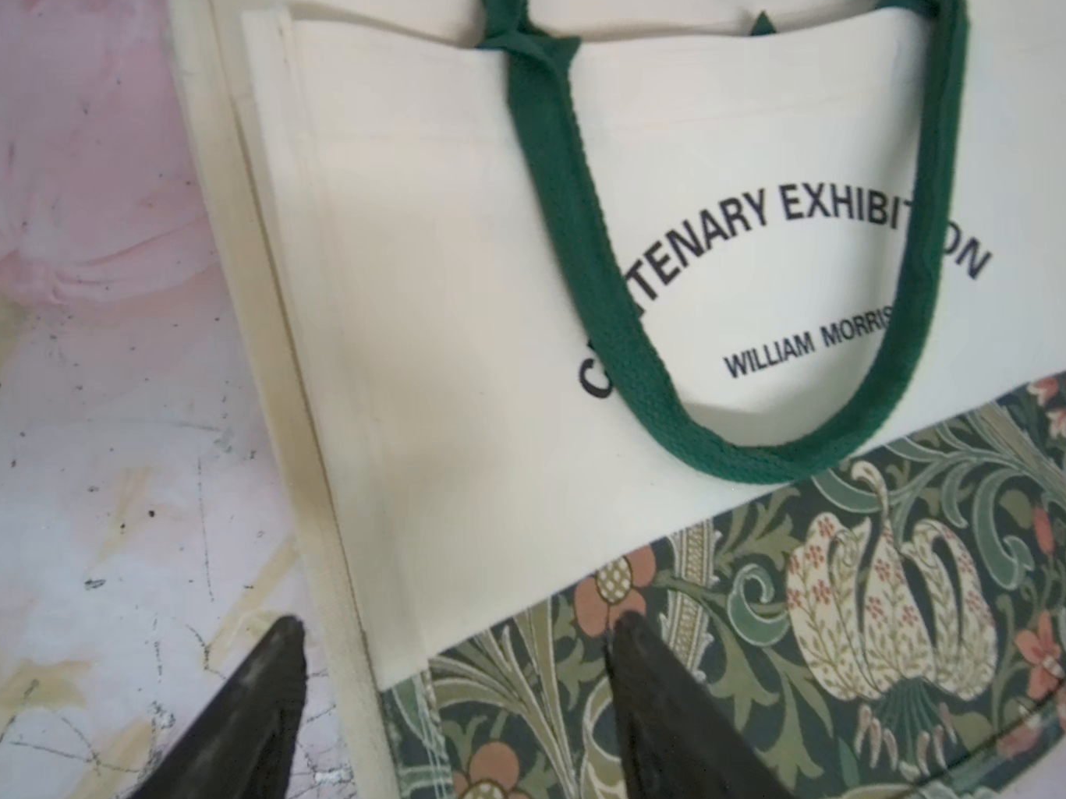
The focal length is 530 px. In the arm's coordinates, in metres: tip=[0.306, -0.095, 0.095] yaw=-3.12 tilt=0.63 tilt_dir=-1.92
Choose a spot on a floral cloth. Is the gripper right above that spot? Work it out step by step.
Floral cloth: at (903, 616)
Going straight down, the gripper lands at: (398, 539)
Offset right in the picture ≈ 0.180 m
Offset up in the picture ≈ -0.032 m
Picture right, in the arm's axes = (cos(yaw), sin(yaw)) = (cos(-3.12), sin(-3.12)) = (-1.000, -0.022)
Picture up, in the arm's axes = (-sin(yaw), cos(yaw)) = (0.022, -1.000)
Move = offset right · picture right + offset up · picture up = 0.180 · (-1.000, -0.022) + (-0.032) · (0.022, -1.000) = (-0.181, 0.028) m
Goal = tip + move = (0.306, -0.095) + (-0.181, 0.028) = (0.125, -0.067) m
Length of the move = √((-0.181)² + 0.028²) = 0.183 m
Lined up (within 0.02 m)? 0.183 ≥ 0.02, so no
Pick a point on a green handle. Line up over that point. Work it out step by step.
Green handle: at (540, 57)
Going straight down, the gripper lands at: (398, 539)
Offset right in the picture ≈ 0.034 m
Offset up in the picture ≈ 0.133 m
Picture right, in the arm's axes = (cos(yaw), sin(yaw)) = (cos(-3.12), sin(-3.12)) = (-1.000, -0.022)
Picture up, in the arm's axes = (-sin(yaw), cos(yaw)) = (0.022, -1.000)
Move = offset right · picture right + offset up · picture up = 0.034 · (-1.000, -0.022) + 0.133 · (0.022, -1.000) = (-0.031, -0.134) m
Goal = tip + move = (0.306, -0.095) + (-0.031, -0.134) = (0.275, -0.229) m
Length of the move = √((-0.031)² + (-0.134)²) = 0.138 m
Already lined up (within 0.02 m)? 0.138 ≥ 0.02, so no
